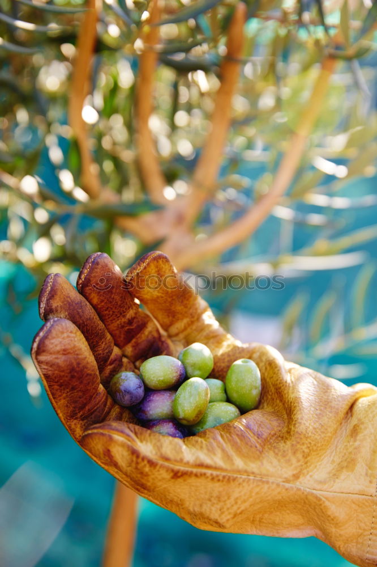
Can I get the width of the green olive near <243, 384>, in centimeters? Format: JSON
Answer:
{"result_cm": 1.5}
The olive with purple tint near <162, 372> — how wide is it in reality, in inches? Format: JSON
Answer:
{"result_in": 0.6}
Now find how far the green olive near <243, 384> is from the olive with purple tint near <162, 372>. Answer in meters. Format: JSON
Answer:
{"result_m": 0.036}
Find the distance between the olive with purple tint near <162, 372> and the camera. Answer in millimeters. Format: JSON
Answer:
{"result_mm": 275}
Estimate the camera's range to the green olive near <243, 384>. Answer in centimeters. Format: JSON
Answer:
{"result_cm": 27.9}
